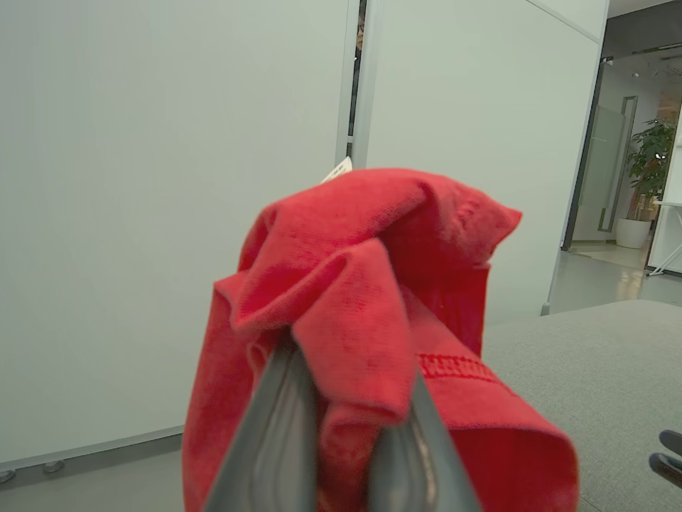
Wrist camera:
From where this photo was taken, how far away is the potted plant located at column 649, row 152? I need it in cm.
398.2 cm

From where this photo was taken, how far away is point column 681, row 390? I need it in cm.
56.2 cm

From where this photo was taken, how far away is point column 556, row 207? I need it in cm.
131.2 cm

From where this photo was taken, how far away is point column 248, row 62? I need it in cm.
66.3 cm

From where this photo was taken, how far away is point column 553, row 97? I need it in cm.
115.8 cm

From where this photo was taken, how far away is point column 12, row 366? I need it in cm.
58.4 cm

